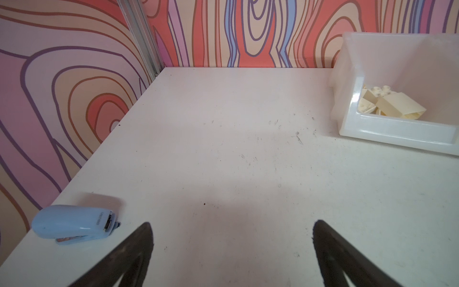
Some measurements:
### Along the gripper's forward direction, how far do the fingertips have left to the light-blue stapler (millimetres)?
About 37 mm, forward only.

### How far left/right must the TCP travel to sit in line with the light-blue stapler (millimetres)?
About 146 mm to the left.

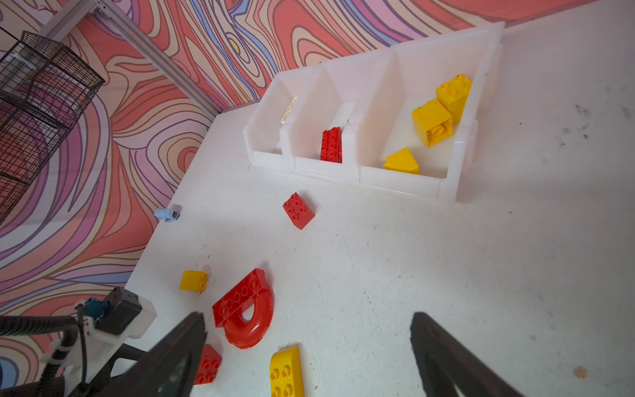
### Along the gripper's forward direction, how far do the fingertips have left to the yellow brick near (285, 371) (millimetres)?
About 81 mm, forward only.

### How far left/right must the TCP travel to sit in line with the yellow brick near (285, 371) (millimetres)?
About 25 mm to the left.

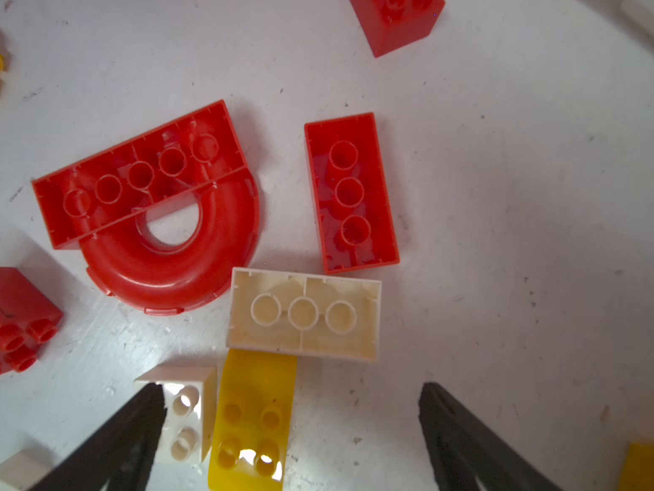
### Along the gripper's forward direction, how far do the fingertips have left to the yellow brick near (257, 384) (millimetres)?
About 22 mm, forward only.

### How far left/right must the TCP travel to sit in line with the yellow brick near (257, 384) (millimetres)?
About 15 mm to the left.

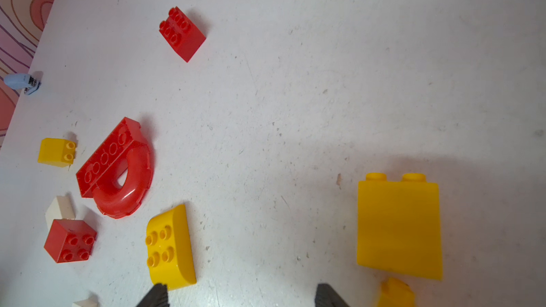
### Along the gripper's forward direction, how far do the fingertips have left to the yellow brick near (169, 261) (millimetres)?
About 70 mm, forward only.

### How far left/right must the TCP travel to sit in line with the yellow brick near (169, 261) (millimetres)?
About 57 mm to the left.

